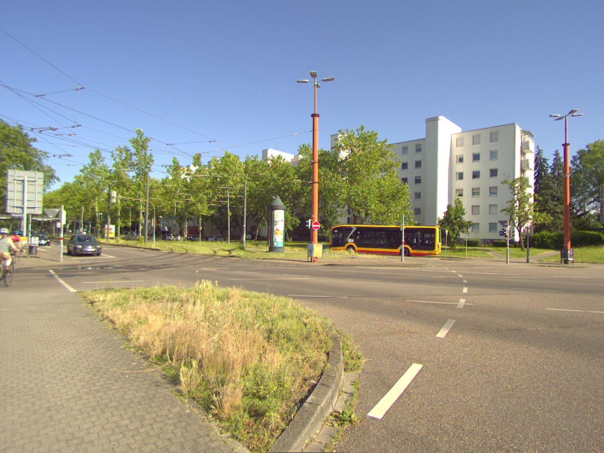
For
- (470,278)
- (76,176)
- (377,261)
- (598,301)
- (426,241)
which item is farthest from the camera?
(76,176)

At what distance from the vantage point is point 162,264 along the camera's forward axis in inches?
753

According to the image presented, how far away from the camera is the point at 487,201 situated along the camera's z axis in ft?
195

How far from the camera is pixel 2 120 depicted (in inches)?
2403

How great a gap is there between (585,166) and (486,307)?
86054 mm

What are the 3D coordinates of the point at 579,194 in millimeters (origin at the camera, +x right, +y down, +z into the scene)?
(59366, -6477, 79344)

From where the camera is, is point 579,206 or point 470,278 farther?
point 579,206

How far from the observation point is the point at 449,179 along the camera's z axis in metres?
63.4

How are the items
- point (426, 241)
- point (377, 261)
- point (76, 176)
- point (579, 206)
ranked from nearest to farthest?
point (377, 261)
point (426, 241)
point (76, 176)
point (579, 206)

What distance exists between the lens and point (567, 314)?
7142mm

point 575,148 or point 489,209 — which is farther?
point 575,148

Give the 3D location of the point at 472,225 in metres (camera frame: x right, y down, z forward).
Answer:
(27.92, -0.23, 60.88)

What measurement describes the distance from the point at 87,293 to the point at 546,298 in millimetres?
10938

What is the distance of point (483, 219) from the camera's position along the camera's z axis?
196 feet

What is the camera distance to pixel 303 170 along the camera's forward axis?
167ft

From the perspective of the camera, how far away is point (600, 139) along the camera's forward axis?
75.7 metres

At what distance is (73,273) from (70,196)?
2446 inches

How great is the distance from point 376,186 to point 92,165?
141 ft

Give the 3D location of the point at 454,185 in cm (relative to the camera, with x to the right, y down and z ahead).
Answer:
(2583, -674, 6284)

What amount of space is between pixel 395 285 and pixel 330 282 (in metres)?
1.93

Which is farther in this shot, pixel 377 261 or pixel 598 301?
pixel 377 261

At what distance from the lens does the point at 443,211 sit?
51.3 metres

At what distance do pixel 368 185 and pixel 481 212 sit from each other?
25410mm
